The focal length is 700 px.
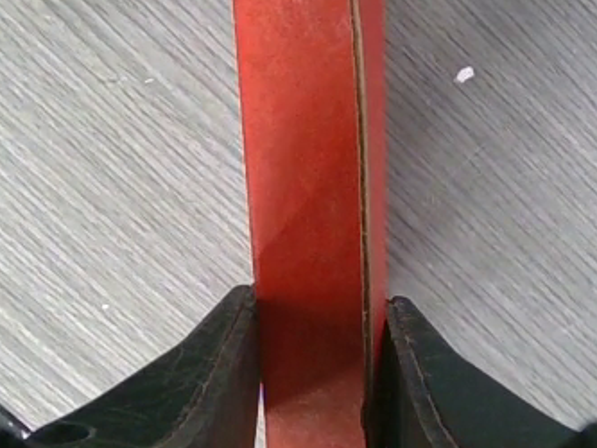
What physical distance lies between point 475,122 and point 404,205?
0.032 m

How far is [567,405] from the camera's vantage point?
0.218 meters

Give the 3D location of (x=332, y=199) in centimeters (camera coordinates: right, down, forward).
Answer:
(0.6, -0.4, 12.0)

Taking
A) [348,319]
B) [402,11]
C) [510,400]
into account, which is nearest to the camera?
[510,400]

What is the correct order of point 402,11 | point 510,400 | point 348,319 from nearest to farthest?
1. point 510,400
2. point 348,319
3. point 402,11

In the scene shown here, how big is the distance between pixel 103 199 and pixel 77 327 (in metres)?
0.046

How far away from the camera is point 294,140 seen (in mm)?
118

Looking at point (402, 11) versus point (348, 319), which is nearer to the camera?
point (348, 319)

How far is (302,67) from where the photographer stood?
0.371ft

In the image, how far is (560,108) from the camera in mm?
193

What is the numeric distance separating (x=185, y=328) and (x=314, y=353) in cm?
10.9

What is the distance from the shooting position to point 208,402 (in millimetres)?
87

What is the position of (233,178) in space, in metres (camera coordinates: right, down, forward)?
(-0.019, -0.014, 0.214)

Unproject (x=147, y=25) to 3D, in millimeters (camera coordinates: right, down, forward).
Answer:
(-43, -57, 205)

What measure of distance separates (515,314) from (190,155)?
0.361ft

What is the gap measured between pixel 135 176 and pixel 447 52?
100mm

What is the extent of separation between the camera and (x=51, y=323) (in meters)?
0.238

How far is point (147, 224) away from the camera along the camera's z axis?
222 mm

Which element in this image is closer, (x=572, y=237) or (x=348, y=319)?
(x=348, y=319)

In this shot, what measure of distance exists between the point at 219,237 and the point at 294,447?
0.094 meters

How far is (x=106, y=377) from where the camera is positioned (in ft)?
0.790

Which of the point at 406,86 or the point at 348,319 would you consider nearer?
the point at 348,319

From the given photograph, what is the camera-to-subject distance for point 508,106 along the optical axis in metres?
0.195
